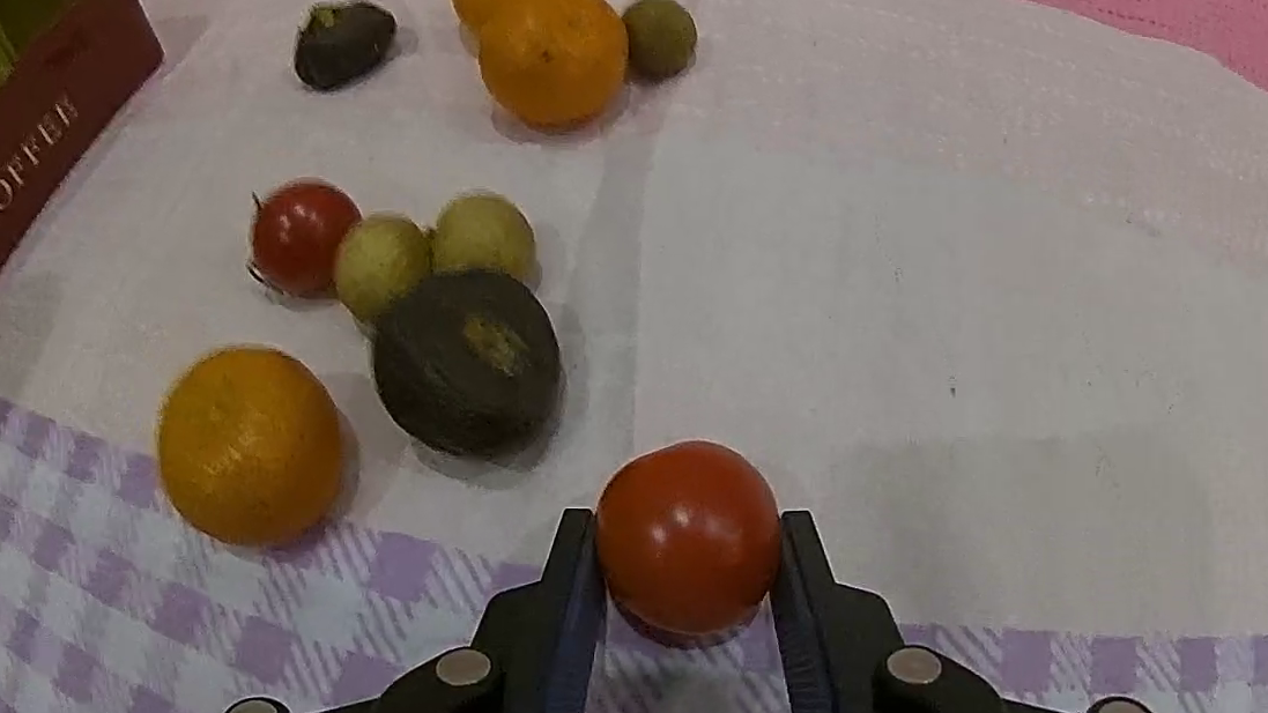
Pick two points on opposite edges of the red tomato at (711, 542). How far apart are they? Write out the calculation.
True size ~ 2.9 cm
Endpoints: (596, 546), (780, 540)
Size in pixels = sqrt((780 - 596)**2 + (546 - 540)**2) = 184 px
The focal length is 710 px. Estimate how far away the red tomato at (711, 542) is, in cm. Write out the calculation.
Depth = focal length * true size / size in pixels = 710 * 2.9 / 184 = 11.2 cm
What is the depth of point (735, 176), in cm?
18.3
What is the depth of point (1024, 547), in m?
0.134
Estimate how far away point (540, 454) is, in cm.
14.3
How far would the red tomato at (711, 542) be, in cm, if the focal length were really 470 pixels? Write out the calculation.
Depth = focal length * true size / size in pixels = 470 * 2.9 / 184 = 7.4 cm
